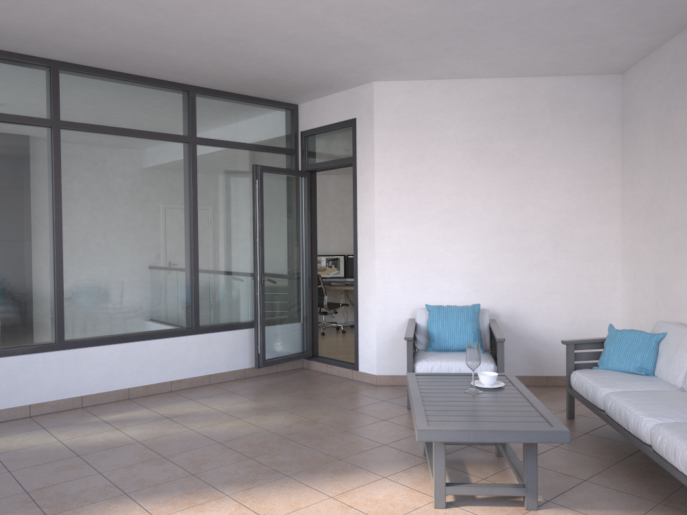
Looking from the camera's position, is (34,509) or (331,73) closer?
(34,509)

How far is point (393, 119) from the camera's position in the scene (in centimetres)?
564

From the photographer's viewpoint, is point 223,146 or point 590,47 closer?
point 590,47

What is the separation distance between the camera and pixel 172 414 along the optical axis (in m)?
4.78

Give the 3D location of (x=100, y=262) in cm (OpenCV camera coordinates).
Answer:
(-212, 4, 517)

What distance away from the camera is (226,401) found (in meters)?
5.18

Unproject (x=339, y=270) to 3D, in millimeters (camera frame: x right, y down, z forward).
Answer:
(-76, 229, 10427)

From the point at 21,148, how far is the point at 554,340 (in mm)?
4913

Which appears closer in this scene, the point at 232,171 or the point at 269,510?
the point at 269,510

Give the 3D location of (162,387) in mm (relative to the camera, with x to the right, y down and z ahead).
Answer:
(-1670, 1205, 5494)

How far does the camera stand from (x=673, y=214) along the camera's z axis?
4.55m

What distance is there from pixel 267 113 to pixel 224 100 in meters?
0.52

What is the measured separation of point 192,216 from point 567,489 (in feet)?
13.1

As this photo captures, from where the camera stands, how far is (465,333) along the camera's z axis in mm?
5130

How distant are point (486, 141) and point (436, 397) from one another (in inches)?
118

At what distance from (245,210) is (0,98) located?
2356 millimetres

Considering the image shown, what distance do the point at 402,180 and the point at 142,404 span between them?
10.1ft

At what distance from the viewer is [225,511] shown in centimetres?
303

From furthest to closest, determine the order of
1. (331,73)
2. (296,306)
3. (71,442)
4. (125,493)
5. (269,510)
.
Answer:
(296,306)
(331,73)
(71,442)
(125,493)
(269,510)

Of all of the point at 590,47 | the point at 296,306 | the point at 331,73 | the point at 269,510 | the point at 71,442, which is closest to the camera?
the point at 269,510

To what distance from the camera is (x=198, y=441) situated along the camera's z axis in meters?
4.12

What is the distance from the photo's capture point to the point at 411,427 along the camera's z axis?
173 inches

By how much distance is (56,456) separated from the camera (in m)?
3.85
